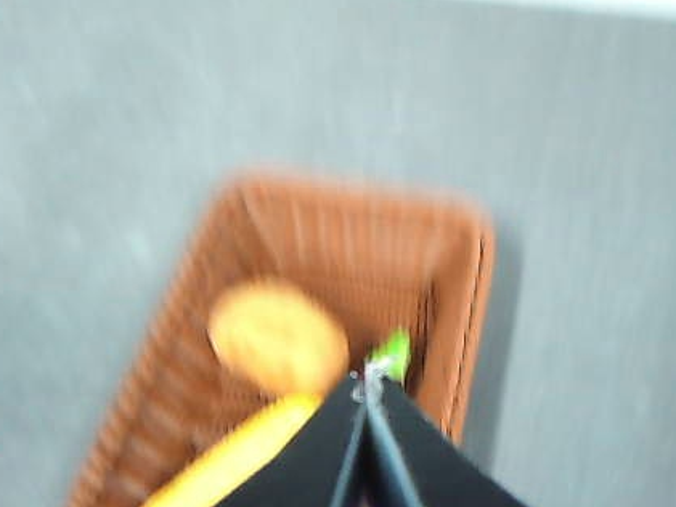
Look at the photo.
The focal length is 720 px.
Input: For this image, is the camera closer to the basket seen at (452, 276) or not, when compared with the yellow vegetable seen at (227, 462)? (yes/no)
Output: no
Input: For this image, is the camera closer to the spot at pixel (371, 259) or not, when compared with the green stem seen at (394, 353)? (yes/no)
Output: no
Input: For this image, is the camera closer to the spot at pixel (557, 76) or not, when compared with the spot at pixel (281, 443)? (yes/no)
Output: no
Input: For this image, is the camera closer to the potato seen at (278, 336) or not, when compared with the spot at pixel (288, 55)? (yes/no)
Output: yes
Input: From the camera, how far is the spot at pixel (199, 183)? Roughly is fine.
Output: The spot at pixel (199, 183) lies at roughly 0.59 metres from the camera.
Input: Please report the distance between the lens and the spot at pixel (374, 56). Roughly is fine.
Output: The distance from the camera to the spot at pixel (374, 56) comes out to 0.67 metres.
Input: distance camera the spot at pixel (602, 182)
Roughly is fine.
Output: Looking through the camera, the spot at pixel (602, 182) is about 0.56 metres away.
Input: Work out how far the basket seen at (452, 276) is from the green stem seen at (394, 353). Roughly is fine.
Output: In the real scene, the basket seen at (452, 276) and the green stem seen at (394, 353) are separated by 0.08 metres, point to point.
